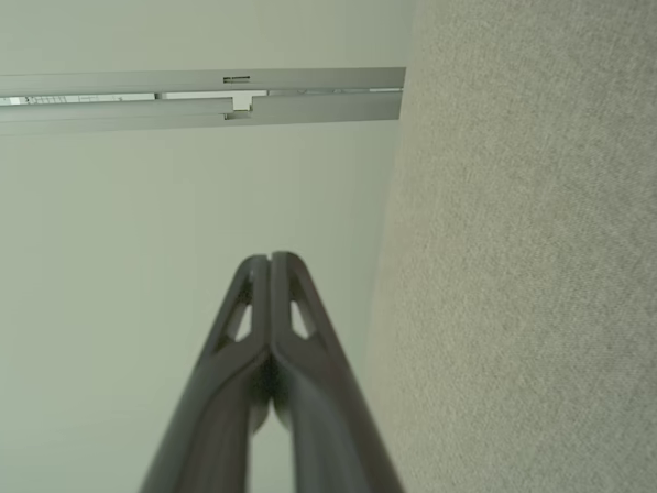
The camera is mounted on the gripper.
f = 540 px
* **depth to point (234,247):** 0.843 m.
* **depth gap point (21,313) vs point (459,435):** 0.509 m.
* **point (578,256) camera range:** 0.212 m.
